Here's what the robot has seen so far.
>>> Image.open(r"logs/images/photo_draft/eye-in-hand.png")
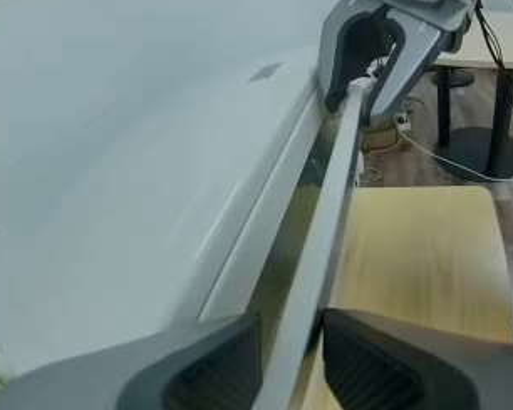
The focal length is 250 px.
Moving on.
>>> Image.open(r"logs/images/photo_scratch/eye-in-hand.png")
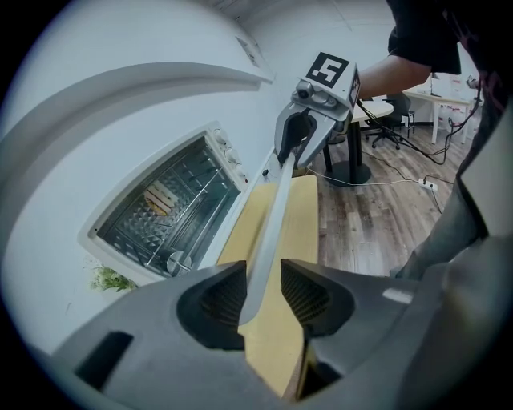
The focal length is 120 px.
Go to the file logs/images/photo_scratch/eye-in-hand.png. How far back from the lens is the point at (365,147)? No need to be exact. Approximately 146 cm
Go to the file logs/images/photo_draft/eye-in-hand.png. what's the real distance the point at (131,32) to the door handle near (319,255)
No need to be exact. Approximately 56 cm
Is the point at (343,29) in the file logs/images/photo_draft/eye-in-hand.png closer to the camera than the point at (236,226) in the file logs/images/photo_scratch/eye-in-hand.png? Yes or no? Yes
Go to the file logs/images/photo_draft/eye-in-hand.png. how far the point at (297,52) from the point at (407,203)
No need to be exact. Approximately 30 cm
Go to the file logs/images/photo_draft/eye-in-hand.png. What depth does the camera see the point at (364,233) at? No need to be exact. Approximately 39 cm
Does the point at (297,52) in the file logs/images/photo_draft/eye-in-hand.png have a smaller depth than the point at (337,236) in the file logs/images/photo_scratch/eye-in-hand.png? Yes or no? Yes
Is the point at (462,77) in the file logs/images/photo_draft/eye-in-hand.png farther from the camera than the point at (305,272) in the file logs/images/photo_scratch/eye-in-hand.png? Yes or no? Yes
